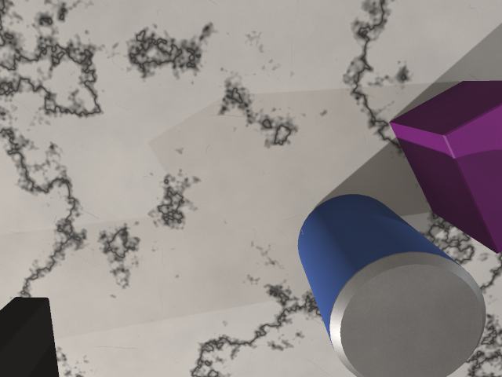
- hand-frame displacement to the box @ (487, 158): Right 116 mm; up 19 mm; forward 128 mm
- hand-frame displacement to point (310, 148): Right 39 mm; up 11 mm; forward 202 mm
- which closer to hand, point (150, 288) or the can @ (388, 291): The can @ (388, 291)
